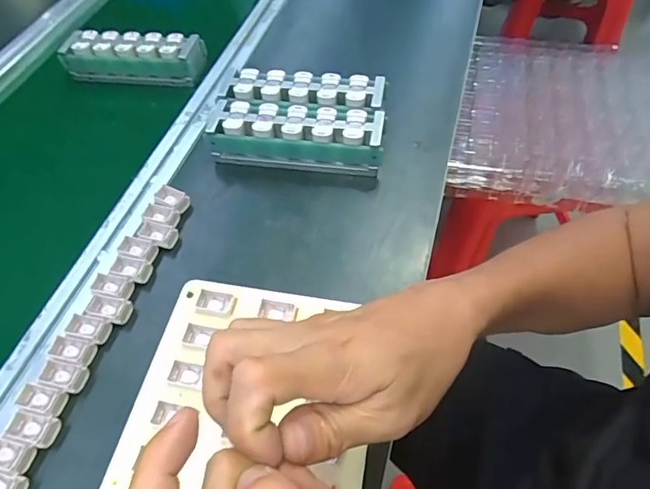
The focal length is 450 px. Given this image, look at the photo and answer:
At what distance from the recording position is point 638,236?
31.9 cm

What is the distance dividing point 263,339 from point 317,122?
316mm

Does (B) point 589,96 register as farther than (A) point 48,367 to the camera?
Yes

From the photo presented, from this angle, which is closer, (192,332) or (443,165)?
(192,332)

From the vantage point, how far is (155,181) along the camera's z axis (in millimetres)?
508

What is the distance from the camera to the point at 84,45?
2.045ft

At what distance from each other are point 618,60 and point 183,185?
85.6cm

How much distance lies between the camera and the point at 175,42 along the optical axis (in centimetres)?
61.5

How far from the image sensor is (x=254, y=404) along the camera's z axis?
177 millimetres

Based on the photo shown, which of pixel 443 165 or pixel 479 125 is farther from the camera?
pixel 479 125

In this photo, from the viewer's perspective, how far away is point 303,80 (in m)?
0.524

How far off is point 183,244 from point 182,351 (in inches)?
5.49

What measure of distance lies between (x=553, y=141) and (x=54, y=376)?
788 millimetres

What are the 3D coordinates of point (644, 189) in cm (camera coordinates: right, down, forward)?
(49.6, -8.5, 69.6)

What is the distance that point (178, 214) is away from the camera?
471 mm

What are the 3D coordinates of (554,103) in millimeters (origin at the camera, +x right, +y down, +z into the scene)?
(431, -265, 841)

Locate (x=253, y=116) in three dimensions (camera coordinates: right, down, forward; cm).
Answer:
(-7.9, -14.1, 49.3)

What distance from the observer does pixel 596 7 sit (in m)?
1.798

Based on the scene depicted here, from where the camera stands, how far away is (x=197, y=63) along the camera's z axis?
2.020 ft

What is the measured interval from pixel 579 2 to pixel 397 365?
2.017 metres

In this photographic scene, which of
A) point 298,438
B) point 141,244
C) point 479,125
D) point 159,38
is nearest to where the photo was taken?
point 298,438

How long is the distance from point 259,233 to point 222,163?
11.2 centimetres

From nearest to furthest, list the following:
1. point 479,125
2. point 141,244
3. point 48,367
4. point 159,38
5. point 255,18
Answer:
point 48,367
point 141,244
point 159,38
point 255,18
point 479,125
